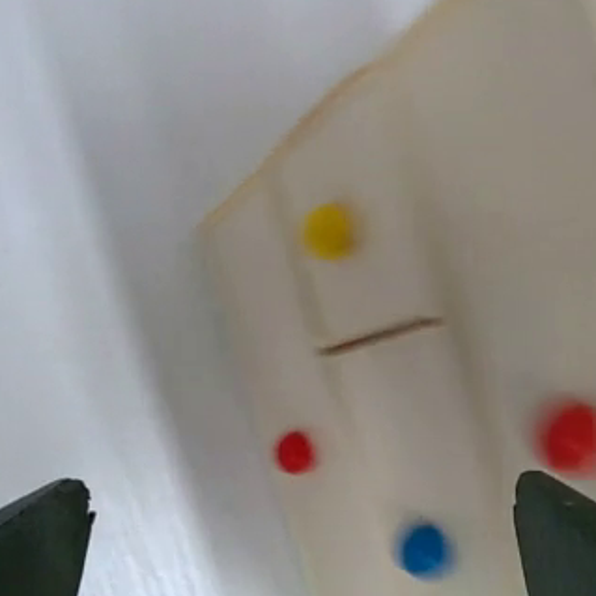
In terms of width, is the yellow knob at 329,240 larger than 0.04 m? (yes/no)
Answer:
No.
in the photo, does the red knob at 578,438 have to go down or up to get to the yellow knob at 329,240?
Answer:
up
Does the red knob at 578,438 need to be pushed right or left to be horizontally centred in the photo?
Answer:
left
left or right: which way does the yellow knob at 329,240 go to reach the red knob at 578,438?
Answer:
right
